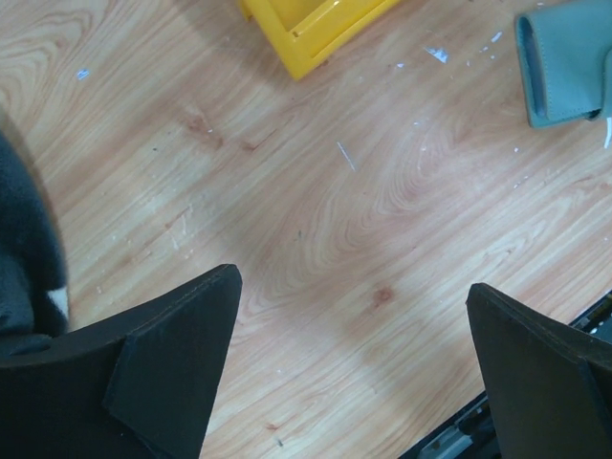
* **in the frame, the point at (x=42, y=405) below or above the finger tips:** below
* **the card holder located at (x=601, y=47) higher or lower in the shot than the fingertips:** higher
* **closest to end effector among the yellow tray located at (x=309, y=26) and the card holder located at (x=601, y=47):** the yellow tray
